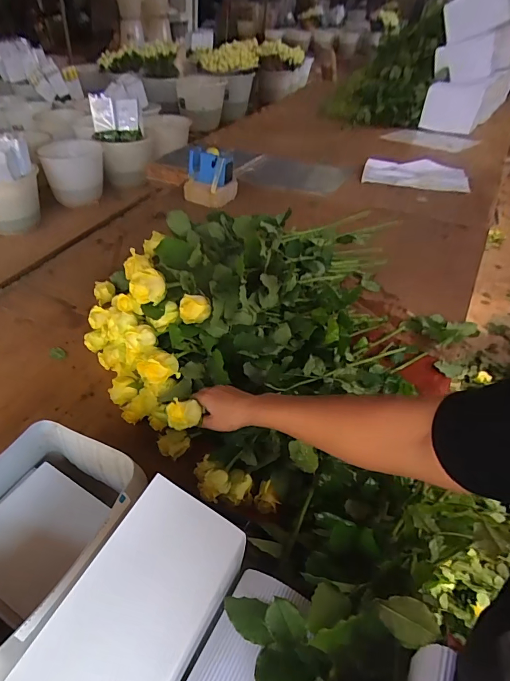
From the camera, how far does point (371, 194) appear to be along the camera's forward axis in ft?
4.680

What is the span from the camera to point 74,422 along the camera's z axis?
606 millimetres

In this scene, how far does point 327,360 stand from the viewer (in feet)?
2.476

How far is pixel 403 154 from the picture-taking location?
2065mm

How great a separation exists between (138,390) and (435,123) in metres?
1.970

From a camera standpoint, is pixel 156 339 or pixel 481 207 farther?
pixel 481 207

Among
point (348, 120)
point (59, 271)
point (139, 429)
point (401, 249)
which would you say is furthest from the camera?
point (348, 120)

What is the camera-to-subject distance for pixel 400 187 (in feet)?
5.027

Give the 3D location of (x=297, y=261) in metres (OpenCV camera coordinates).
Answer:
(0.070, -0.144, 0.870)

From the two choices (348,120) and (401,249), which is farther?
(348,120)

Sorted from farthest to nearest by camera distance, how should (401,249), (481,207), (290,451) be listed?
(481,207)
(401,249)
(290,451)

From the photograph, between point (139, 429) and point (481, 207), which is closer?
point (139, 429)

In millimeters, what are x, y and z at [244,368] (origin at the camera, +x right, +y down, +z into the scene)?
(-24, 51, 632)

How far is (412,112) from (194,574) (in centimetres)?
224.0

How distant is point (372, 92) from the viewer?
211.8 centimetres

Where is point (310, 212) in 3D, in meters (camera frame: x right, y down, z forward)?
(0.140, -0.362, 1.349)

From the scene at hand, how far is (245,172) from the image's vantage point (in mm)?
1626

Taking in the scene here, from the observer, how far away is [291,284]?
762 millimetres

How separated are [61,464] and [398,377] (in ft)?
1.912

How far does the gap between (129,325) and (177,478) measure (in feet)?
0.842

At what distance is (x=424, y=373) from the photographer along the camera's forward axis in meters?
0.811

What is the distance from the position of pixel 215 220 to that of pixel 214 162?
0.545m

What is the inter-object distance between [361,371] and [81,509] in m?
0.522
